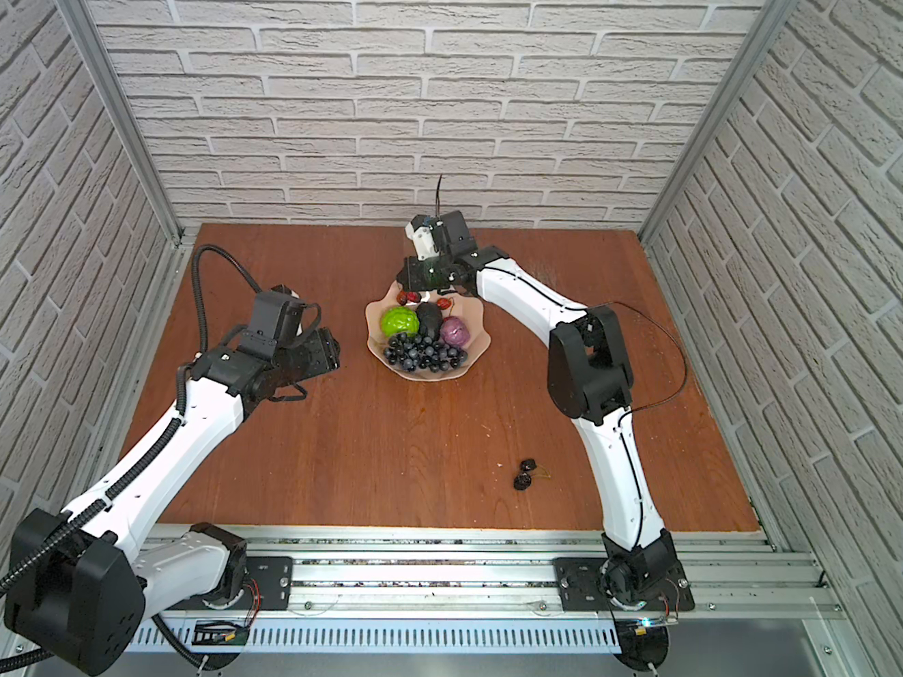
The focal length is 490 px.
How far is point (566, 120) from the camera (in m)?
1.055
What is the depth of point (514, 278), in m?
0.731
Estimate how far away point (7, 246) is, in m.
0.708
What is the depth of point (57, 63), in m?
0.830
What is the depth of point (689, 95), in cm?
100.6
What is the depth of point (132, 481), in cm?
44.2
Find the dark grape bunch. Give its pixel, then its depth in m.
(412, 353), 0.919 m
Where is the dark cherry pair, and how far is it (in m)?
(526, 466), 0.857 m
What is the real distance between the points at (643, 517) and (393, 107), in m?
0.839
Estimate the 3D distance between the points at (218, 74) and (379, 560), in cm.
92.8
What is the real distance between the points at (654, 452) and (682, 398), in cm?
14.3
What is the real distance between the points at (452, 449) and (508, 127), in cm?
67.7
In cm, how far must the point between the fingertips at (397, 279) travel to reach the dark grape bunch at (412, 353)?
17.9
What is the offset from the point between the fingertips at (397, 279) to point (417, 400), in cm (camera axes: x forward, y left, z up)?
-7.6, -3.7, -23.4
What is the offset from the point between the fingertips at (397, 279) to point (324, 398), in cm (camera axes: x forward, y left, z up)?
-7.3, 14.3, -23.0
